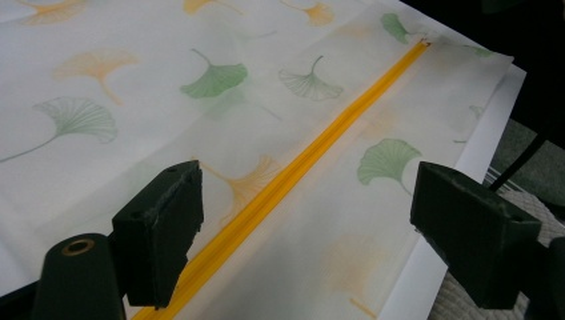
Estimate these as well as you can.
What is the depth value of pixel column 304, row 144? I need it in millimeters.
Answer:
Close to 203 mm.
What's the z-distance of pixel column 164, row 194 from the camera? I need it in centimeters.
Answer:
Around 7.4 cm.
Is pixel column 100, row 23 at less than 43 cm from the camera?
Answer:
Yes.
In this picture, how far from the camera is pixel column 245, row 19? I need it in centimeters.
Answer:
28.2 cm, roughly.
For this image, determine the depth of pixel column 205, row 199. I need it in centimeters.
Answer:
I'd say 16.7 cm.
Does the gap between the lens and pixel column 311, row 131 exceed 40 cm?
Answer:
No.
